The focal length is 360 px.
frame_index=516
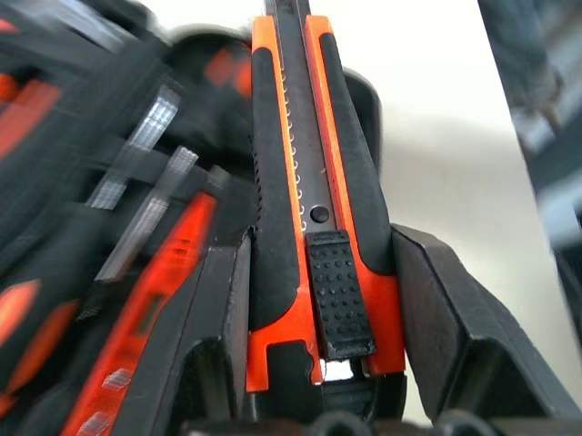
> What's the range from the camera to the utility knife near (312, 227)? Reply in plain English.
It's roughly 4.1 in from the lens.
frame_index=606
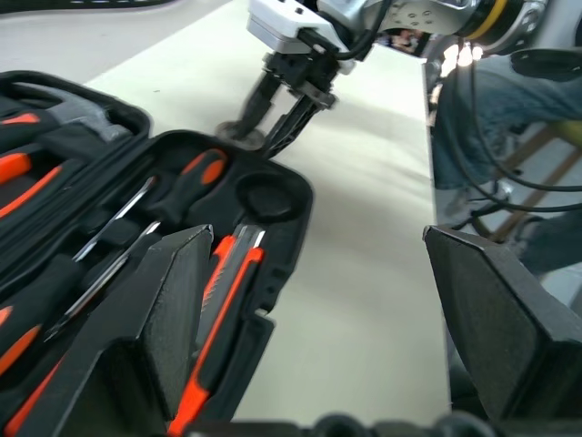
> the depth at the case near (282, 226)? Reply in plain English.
That's 10.5 in.
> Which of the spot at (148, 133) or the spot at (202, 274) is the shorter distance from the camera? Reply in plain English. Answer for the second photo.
The spot at (202, 274) is closer.
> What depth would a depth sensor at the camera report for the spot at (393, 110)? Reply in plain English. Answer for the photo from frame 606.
Maybe 19.8 in.
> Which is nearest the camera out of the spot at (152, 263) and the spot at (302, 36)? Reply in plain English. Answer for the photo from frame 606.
I'd say the spot at (152, 263).
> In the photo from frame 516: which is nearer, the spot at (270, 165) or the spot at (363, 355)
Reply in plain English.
Looks like the spot at (363, 355).
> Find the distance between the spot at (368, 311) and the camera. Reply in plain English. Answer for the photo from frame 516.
The camera is 3.4 in from the spot at (368, 311).
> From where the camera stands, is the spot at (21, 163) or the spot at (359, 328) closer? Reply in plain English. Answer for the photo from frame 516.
The spot at (359, 328), I think.
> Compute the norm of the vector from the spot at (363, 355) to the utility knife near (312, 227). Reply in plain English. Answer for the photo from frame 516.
That's roughly 1.5 in.
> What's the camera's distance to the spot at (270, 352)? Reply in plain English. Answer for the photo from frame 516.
The depth is 3.2 in.
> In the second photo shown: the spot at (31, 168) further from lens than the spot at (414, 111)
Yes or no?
No
